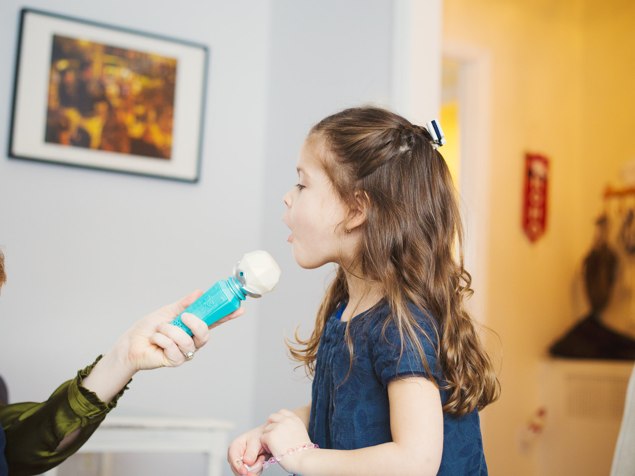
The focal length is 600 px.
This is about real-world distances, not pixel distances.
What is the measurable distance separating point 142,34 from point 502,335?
2174mm

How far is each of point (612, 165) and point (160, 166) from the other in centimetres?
250

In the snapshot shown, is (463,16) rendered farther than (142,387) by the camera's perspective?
Yes

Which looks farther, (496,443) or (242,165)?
(496,443)

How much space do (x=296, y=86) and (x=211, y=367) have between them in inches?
42.7

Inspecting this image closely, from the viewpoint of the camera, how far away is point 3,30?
201 cm

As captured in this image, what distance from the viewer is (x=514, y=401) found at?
299 cm

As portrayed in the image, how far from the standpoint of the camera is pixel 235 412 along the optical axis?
7.48 ft

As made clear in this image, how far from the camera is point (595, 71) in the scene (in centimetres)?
344

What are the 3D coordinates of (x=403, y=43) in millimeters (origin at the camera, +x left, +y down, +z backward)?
(-235, -531, -1646)

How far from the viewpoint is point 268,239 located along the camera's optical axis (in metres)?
2.24

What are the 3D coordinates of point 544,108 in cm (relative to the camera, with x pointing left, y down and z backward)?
(-124, -71, -331)

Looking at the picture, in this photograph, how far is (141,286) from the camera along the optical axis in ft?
7.12

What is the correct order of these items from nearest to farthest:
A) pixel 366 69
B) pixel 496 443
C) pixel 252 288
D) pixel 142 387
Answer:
pixel 252 288
pixel 366 69
pixel 142 387
pixel 496 443

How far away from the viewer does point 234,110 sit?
2375 millimetres

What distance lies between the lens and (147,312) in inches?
85.5

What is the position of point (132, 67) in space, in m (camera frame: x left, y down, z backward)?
(0.68, -0.62, -2.21)

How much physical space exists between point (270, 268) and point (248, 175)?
162 centimetres

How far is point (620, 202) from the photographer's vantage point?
10.8 feet

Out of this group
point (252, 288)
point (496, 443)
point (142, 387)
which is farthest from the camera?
point (496, 443)

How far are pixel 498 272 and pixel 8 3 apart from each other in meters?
2.41

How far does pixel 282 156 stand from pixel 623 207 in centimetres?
208
